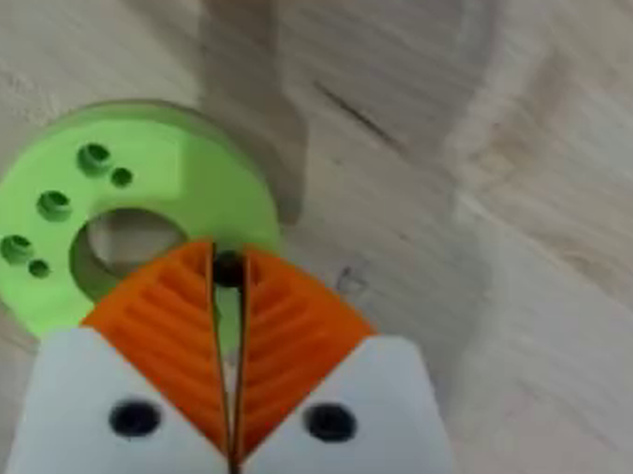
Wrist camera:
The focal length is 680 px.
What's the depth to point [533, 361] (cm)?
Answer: 25.9
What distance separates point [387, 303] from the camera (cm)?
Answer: 23.9
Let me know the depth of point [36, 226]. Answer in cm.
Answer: 18.6
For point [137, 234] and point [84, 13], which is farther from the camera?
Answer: point [137, 234]
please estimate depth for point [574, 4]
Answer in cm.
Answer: 19.7
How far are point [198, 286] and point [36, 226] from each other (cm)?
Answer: 5.4
